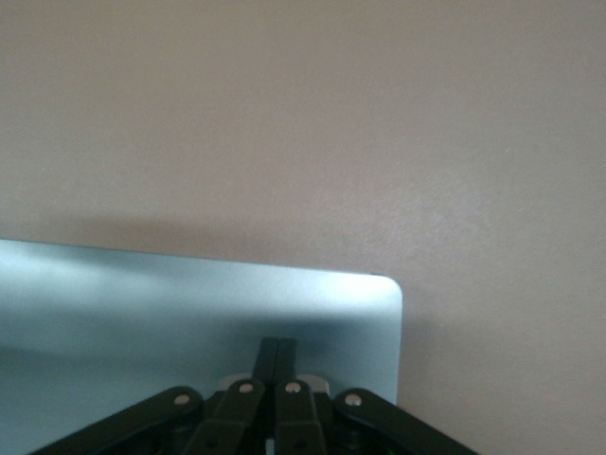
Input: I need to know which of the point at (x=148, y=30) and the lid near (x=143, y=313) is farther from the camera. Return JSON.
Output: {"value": "point at (x=148, y=30)"}
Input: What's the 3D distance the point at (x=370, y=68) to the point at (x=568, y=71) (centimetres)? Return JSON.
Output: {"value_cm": 10.3}
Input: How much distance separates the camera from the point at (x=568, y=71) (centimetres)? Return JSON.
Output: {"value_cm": 19.0}
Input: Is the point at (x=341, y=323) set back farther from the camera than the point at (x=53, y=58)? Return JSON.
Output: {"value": false}
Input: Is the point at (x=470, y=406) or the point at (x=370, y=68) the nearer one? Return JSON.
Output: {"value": "point at (x=470, y=406)"}
